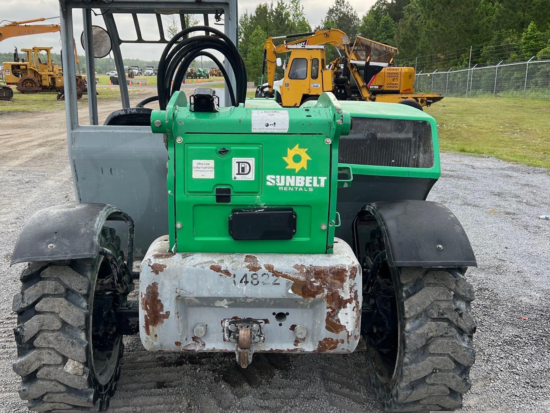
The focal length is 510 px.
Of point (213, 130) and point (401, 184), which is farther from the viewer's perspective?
point (401, 184)

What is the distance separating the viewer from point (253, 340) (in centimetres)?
253

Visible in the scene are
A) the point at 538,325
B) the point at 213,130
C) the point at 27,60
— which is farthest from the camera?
the point at 27,60

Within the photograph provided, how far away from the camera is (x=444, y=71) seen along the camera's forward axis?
34847mm

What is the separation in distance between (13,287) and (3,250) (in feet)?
3.63

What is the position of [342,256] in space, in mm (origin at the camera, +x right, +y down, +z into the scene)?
(339, 255, 2602)

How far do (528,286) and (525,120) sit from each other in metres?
15.1

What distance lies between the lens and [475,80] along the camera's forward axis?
100 ft

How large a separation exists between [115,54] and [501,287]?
13.8ft

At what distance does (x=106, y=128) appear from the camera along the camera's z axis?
137 inches

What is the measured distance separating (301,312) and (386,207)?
853mm

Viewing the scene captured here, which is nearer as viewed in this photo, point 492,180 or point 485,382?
point 485,382

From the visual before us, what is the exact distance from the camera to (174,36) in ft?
11.5

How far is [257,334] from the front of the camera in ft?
8.30

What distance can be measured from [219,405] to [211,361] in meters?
0.46

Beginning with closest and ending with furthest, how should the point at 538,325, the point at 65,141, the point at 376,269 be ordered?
the point at 376,269
the point at 538,325
the point at 65,141

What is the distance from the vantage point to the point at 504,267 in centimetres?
554

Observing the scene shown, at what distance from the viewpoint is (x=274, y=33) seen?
162ft

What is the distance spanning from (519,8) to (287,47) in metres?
28.3

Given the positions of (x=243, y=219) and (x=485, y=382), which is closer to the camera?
(x=243, y=219)

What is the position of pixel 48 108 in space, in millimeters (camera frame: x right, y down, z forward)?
(-10727, -4654, 23342)

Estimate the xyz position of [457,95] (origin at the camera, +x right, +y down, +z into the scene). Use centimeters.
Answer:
(1123, -682, 3195)

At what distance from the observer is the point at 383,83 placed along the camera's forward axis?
19.6 m
